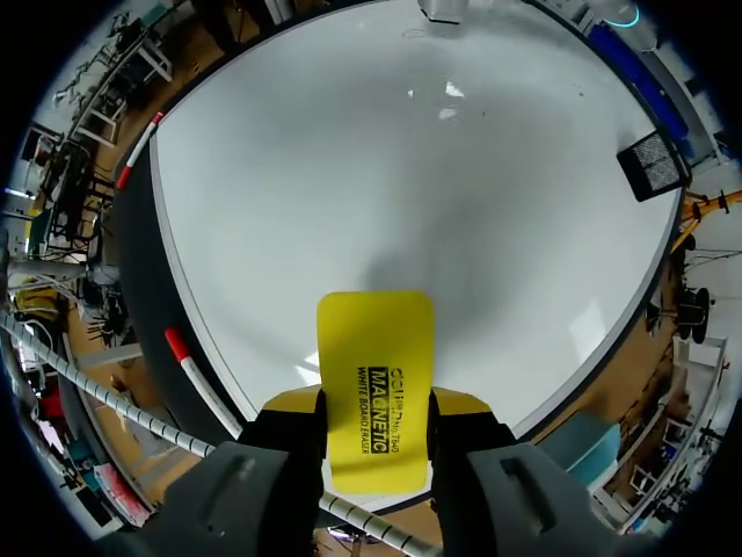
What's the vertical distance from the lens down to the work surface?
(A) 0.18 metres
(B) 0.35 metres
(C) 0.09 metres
A

